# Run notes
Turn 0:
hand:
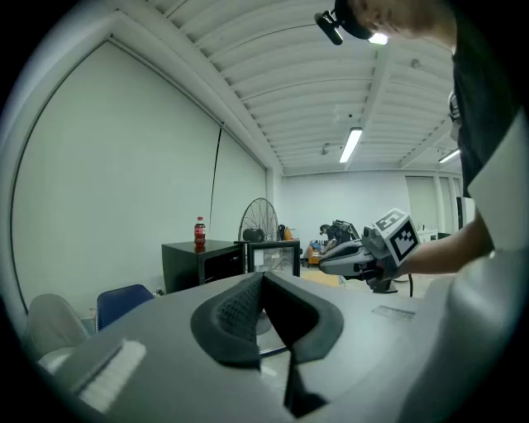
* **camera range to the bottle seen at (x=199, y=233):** 0.60 meters.
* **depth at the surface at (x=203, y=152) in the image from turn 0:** 1.28 meters.
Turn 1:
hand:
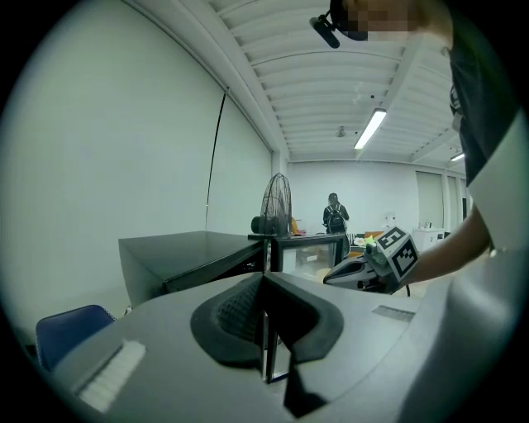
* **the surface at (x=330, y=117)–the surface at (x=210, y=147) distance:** 2.16 meters.
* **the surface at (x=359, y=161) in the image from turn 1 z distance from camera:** 2.97 meters.
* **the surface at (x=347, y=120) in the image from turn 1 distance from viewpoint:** 1.80 meters.
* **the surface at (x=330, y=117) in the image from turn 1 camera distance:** 1.80 meters.
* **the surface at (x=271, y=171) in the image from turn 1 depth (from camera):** 2.73 meters.
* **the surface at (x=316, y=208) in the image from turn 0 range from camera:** 3.56 meters.
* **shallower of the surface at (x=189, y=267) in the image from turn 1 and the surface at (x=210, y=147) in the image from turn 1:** The surface at (x=189, y=267) in the image from turn 1.
